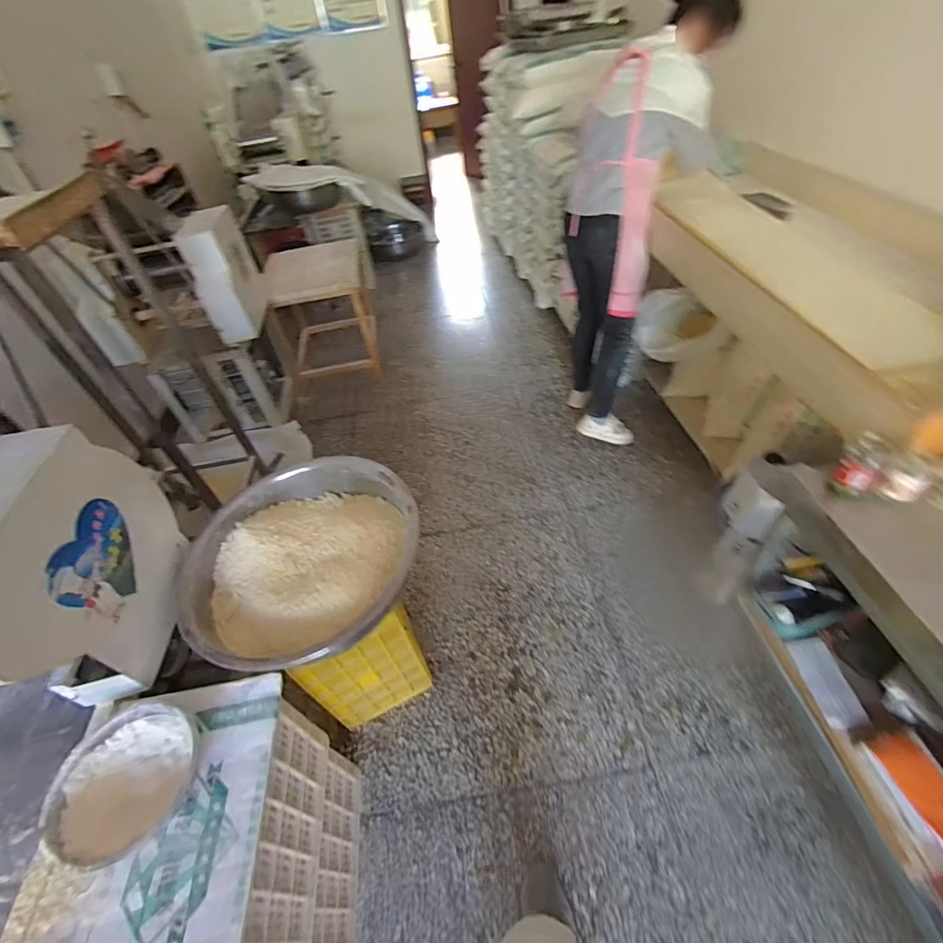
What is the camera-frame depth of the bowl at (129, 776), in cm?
76.5
